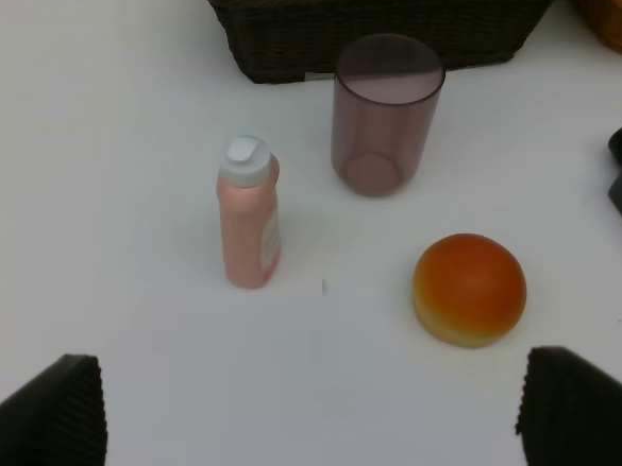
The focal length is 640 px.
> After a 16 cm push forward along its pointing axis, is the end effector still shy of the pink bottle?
Yes
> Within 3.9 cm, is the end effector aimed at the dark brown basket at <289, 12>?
Yes
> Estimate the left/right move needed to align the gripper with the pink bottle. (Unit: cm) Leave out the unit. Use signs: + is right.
-2.5
